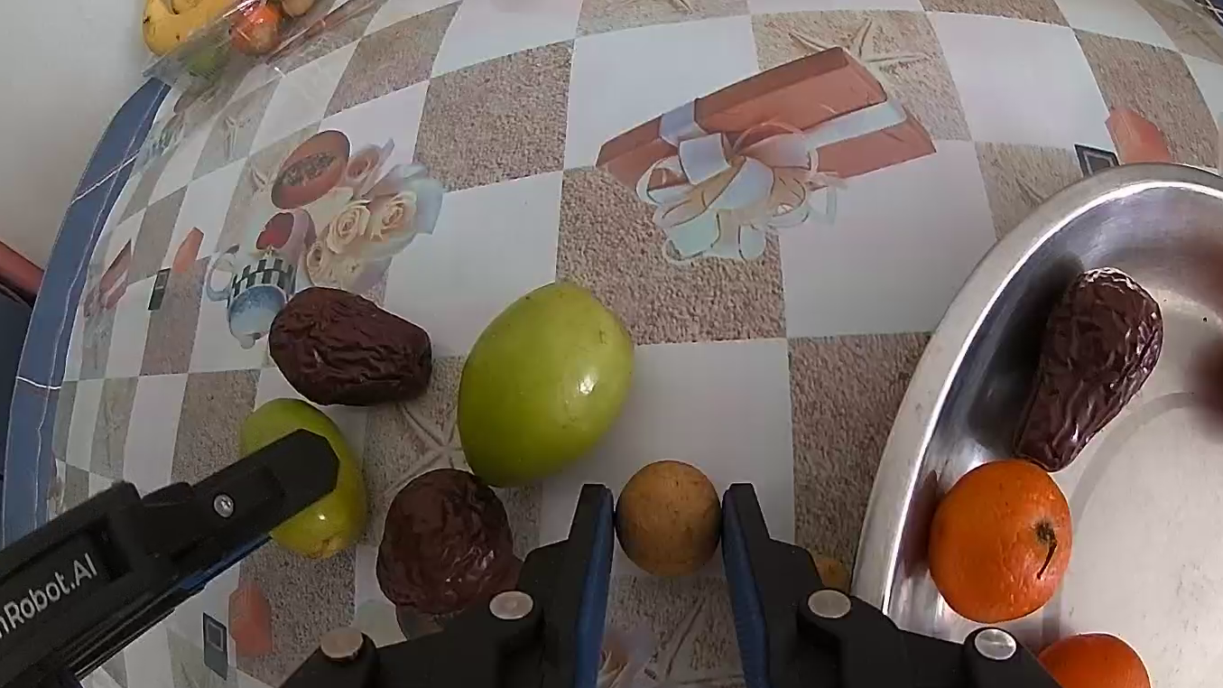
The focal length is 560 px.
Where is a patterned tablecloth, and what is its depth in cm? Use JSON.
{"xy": [755, 10], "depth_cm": 17.2}
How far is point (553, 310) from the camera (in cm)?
12.1
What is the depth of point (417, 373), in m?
0.150
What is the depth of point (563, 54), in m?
0.184
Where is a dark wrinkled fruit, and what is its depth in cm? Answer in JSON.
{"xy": [1088, 367], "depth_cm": 10.1}
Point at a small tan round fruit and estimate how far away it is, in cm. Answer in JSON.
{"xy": [669, 517], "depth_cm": 11.2}
